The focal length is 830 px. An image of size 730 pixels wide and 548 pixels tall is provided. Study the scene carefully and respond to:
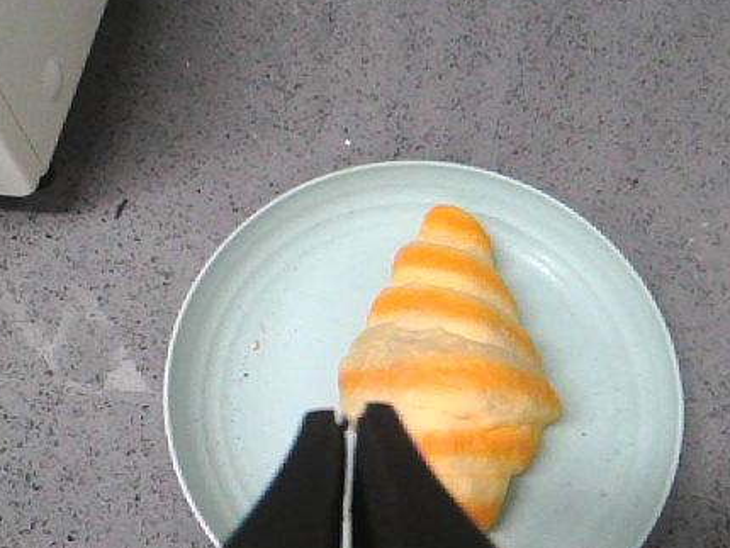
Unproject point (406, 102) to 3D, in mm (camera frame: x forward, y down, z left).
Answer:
(421, -87, -21)

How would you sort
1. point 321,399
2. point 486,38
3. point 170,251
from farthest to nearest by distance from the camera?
point 486,38
point 170,251
point 321,399

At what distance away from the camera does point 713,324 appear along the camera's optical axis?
359 mm

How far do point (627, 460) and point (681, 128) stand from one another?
17.5 centimetres

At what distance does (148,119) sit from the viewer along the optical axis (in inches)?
16.48

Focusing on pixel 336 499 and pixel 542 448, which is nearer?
pixel 336 499

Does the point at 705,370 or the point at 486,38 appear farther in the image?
the point at 486,38

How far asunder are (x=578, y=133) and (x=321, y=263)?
147 mm

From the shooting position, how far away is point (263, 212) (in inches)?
14.26

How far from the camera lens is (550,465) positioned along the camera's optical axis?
32.9cm

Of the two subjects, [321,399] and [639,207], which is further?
[639,207]

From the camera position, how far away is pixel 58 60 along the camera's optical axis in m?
0.364

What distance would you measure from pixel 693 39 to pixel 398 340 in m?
0.254

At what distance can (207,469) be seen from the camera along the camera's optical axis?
326 millimetres

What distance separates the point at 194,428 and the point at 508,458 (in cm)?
12.3

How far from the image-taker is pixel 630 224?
0.383 meters

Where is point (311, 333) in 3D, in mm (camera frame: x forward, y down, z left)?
(355, 25, 23)

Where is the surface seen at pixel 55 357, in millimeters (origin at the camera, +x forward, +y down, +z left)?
(356, 35, 132)

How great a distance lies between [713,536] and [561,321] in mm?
98

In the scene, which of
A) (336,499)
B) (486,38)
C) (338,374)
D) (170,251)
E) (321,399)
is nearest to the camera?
(336,499)

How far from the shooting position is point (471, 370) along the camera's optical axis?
294 millimetres

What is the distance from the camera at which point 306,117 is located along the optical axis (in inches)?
16.41

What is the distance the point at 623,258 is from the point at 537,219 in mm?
40
